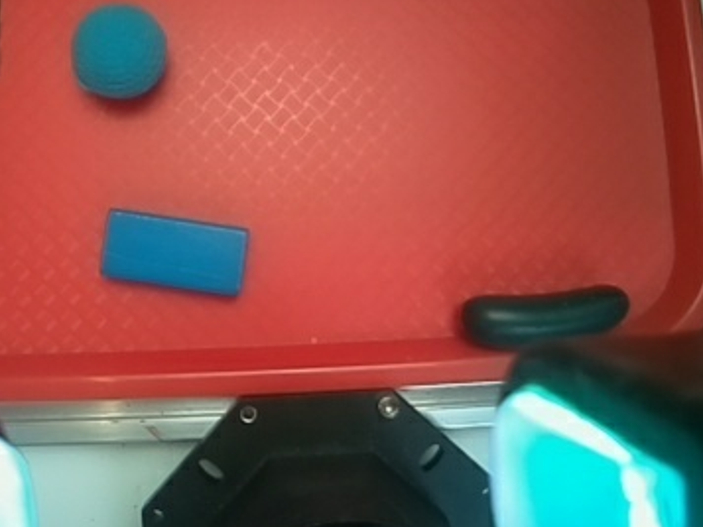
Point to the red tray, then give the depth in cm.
(262, 360), 27.8 cm
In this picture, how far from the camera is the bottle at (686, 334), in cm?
can't see any bottle
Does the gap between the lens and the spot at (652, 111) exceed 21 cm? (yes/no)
yes
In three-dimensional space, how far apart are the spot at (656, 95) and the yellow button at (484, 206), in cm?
yellow button not found
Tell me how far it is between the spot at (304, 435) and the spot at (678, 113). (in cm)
22.1
